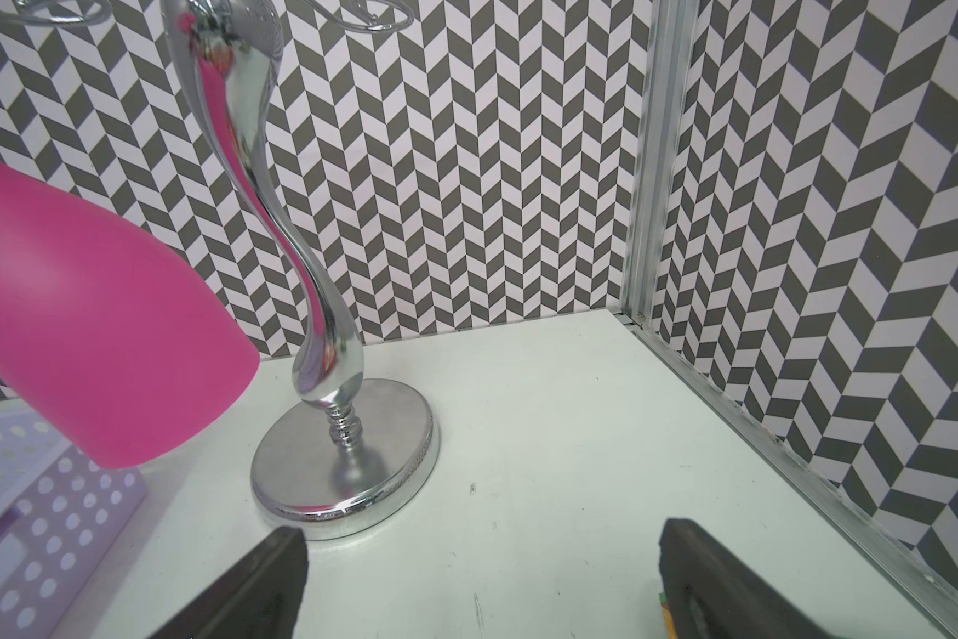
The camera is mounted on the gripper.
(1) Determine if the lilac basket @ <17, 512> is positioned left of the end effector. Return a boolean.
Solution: true
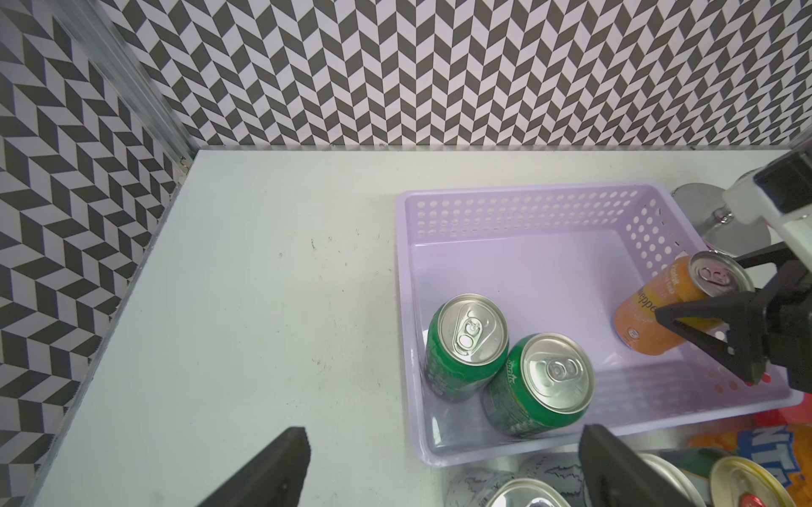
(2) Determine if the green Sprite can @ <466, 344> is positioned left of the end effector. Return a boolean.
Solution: false
